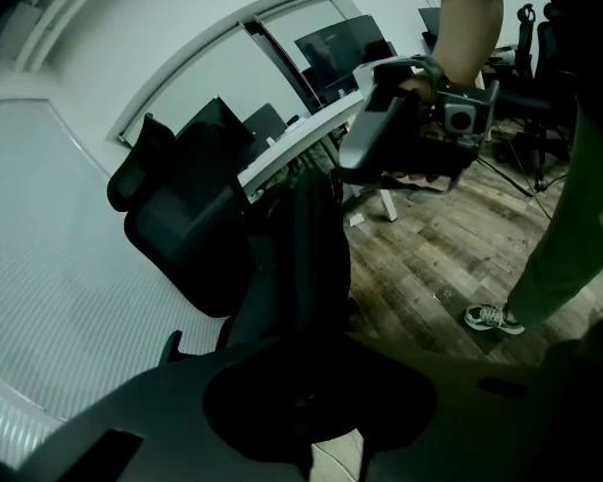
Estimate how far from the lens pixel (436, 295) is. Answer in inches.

27.0 inches

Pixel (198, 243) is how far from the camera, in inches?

21.0 inches

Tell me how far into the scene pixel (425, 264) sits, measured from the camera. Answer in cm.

81.4 centimeters

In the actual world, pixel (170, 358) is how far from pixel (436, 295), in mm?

1126 millimeters

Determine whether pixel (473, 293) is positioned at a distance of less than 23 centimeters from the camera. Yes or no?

no

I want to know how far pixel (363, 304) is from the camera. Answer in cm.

90.7 centimeters

